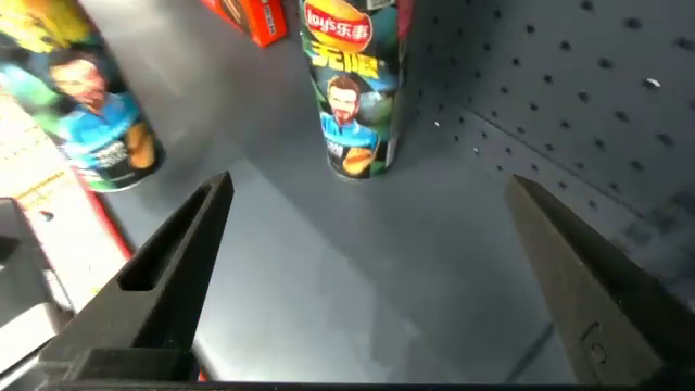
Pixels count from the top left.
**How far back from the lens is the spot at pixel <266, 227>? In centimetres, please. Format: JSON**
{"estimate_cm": 33.2}

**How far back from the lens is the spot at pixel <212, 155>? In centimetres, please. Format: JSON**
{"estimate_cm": 38.4}

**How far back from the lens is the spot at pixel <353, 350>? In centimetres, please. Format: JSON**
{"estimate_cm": 27.1}

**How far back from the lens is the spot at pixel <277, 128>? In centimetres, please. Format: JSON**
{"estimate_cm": 40.0}

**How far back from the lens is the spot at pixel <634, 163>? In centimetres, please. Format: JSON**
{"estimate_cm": 25.3}

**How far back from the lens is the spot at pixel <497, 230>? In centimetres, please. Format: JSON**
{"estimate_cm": 32.1}

